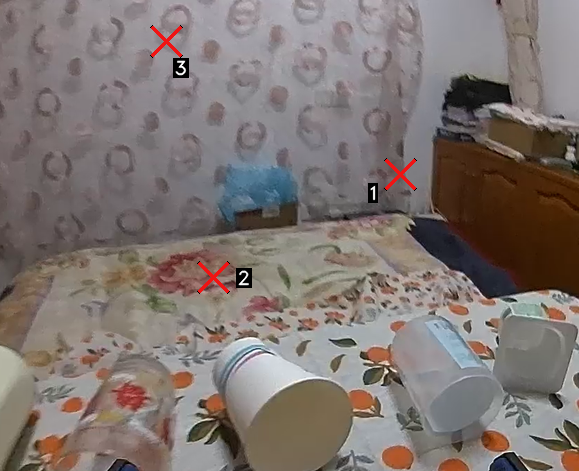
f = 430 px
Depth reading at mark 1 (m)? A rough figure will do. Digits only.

2.2

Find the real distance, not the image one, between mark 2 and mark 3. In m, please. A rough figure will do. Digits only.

1.3

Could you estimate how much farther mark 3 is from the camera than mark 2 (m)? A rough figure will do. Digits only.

0.7

